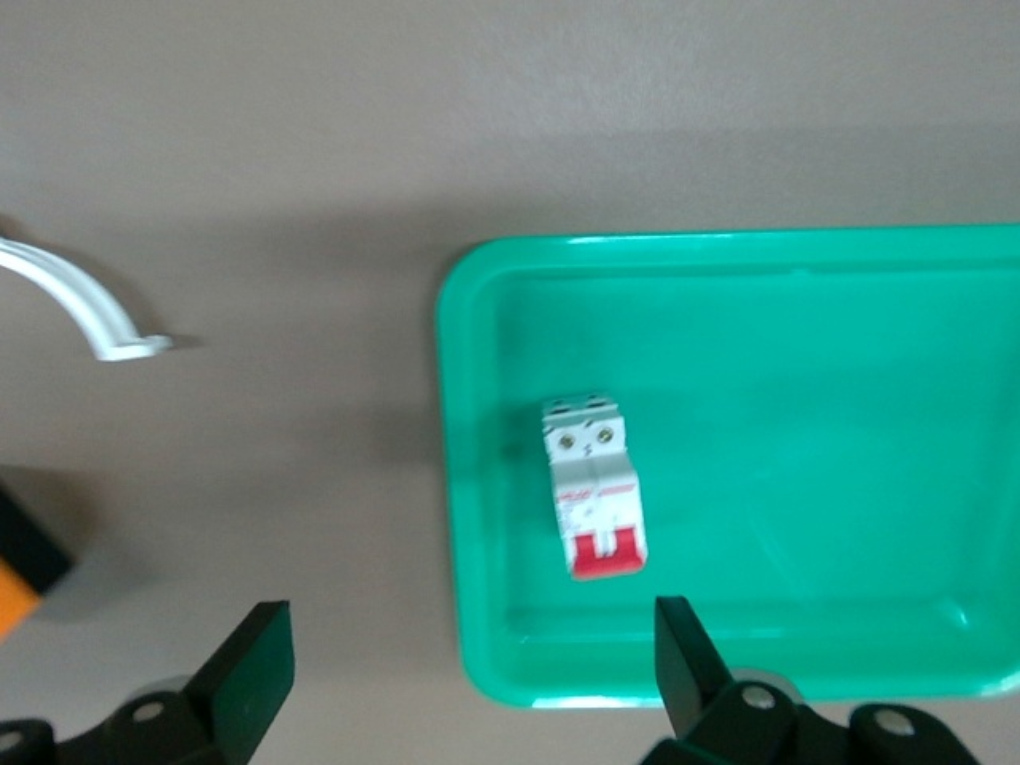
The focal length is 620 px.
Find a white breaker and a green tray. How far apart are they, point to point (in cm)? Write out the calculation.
White breaker: pixel (596, 490), depth ≈ 26.3 cm
Green tray: pixel (813, 383), depth ≈ 31.5 cm
Difference across the image ≈ 12.7 cm
Depth difference = 31.5 - 26.3 = 5.2 cm
Total distance = sqrt(difference across the image^2 + depth difference^2) = sqrt(12.7^2 + 5.2^2) = 13.7 cm
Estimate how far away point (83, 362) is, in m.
0.31
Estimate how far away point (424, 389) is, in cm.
31.9
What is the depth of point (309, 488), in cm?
33.8
